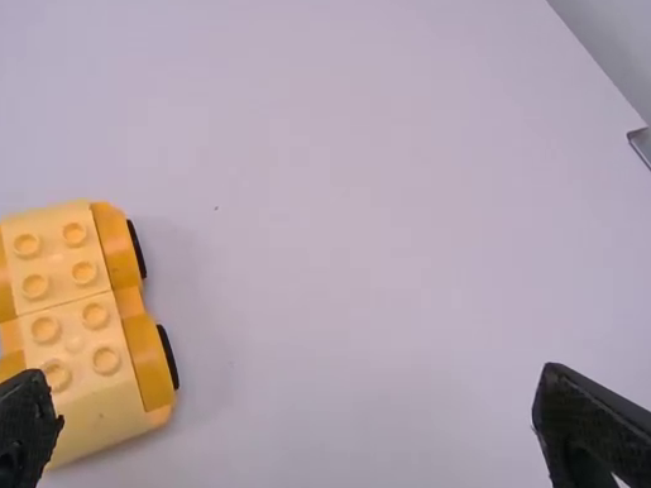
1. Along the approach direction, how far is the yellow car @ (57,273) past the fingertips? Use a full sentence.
Along where the gripper points, the separation between its tips and the yellow car @ (57,273) is 0.077m.
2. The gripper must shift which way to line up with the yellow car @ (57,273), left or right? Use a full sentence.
The yellow car @ (57,273) is positioned to the gripper's left.
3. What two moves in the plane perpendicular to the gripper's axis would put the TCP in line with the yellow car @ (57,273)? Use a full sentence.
To center the yellow car @ (57,273) on the tool axis, the gripper moves 0.083m to the left and 0.022m down.
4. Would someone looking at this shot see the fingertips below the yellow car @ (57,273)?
Yes.
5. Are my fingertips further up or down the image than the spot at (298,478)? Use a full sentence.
The fingertips are further up in the image.
